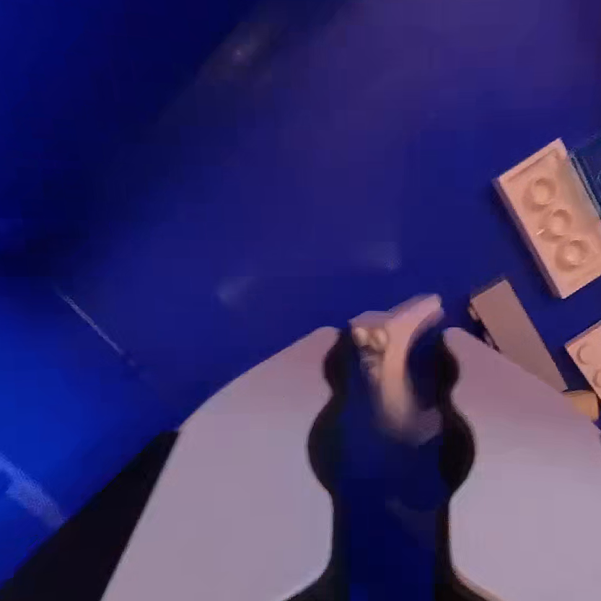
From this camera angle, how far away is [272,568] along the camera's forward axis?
0.228ft

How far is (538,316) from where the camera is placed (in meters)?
0.140

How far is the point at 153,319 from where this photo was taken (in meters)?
0.165

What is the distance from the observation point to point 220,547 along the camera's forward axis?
74mm

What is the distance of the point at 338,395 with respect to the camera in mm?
102

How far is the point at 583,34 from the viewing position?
0.124 metres

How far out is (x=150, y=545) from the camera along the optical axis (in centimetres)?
7.5

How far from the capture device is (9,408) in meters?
0.138
